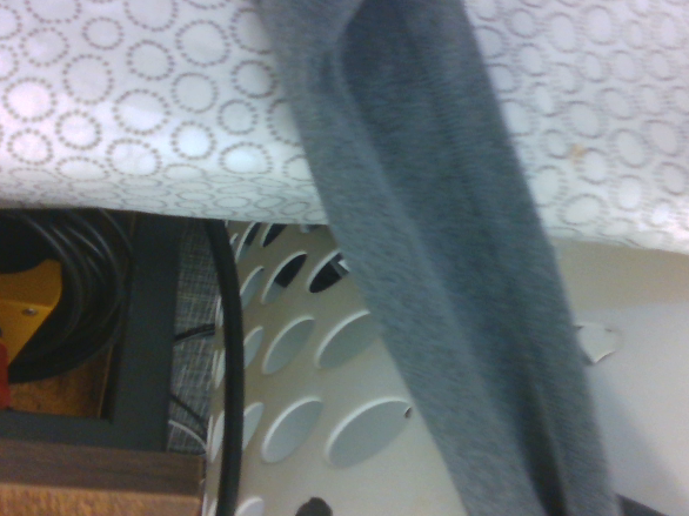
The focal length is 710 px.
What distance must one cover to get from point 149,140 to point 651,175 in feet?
0.625

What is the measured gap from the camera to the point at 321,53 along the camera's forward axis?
0.229 metres

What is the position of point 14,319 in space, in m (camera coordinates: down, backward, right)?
(0.036, -0.434, -0.197)

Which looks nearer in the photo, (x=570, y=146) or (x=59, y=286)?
(x=570, y=146)

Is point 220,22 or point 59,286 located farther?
point 59,286

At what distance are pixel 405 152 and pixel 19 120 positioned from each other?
12.5 cm

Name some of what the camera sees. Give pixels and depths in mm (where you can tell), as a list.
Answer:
- basket wall (332, 426)
- grey garment (449, 243): 242 mm

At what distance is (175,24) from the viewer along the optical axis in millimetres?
242

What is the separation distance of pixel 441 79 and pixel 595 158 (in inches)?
2.83

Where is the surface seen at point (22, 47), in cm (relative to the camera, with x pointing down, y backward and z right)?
(-6.7, -22.9, -10.2)

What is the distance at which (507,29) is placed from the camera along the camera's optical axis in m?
0.272

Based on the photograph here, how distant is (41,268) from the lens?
44.4 centimetres

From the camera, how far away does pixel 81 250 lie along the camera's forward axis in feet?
1.444

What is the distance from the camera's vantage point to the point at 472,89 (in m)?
0.248

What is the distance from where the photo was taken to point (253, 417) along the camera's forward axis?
443 mm

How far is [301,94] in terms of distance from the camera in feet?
0.755
